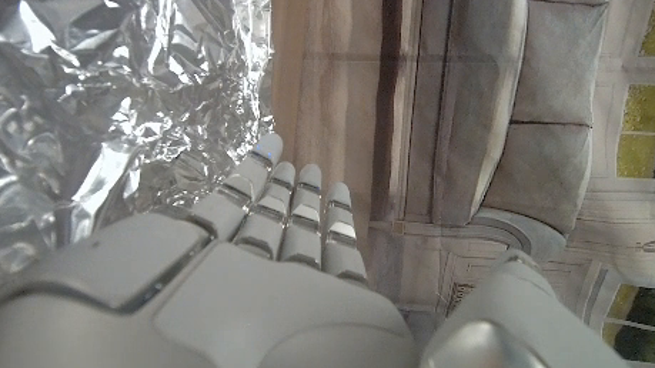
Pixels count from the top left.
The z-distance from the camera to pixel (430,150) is 61.4 centimeters.
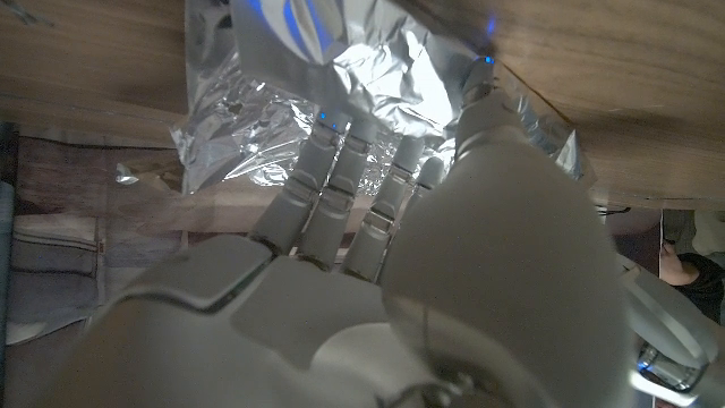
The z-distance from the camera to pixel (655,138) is 14.2 centimeters.
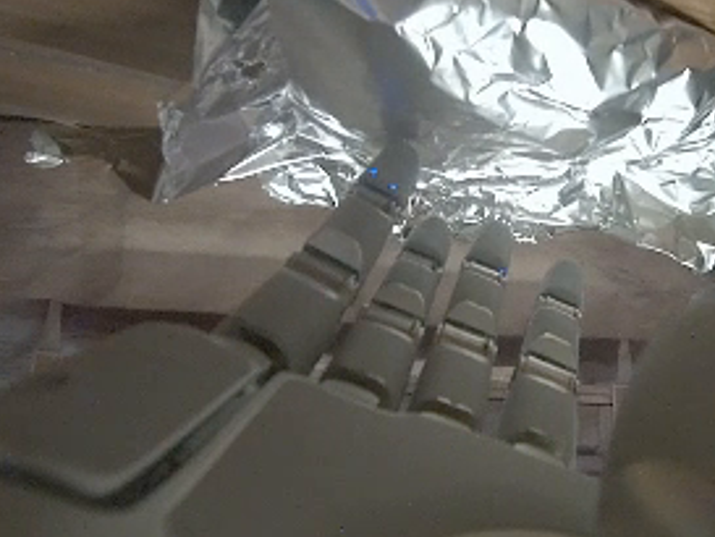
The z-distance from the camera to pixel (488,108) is 15.3 centimeters.
